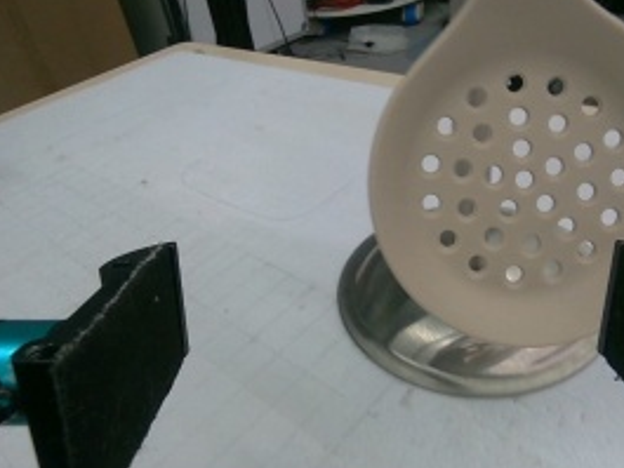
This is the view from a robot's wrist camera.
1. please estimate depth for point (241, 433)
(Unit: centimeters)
22
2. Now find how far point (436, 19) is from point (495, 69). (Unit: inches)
112
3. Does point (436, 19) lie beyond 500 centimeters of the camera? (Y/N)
N
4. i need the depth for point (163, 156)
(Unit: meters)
0.47
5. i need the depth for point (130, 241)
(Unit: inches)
14
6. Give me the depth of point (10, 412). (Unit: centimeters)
7
